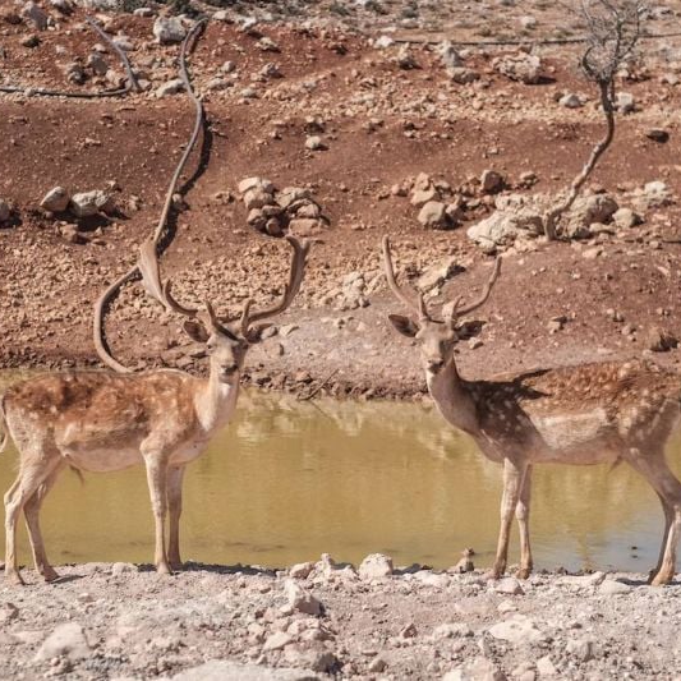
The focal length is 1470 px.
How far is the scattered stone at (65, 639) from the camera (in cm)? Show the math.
Opposite edges: (35, 654), (90, 650)
Actual size ≈ 36.0 cm
Apparent size = √((90 − 35)² + (654 − 650)²) = 55 px
Distance from the camera = focal length × actual size / apparent size = 1470 × 36.0 / 55 = 962.2 cm
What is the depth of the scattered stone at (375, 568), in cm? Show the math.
Opposite edges: (357, 569), (394, 569)
Actual size ≈ 31.7 cm
Apparent size = 394 − 357 = 37 px
Distance from the camera = focal length × actual size / apparent size = 1470 × 31.7 / 37 = 1259.4 cm
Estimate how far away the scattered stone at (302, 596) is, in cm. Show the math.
Opposite edges: (284, 585), (323, 613)
Actual size ≈ 34.8 cm
Apparent size = √((323 − 284)² + (613 − 585)²) = 48 px
Distance from the camera = focal length × actual size / apparent size = 1470 × 34.8 / 48 = 1065.7 cm
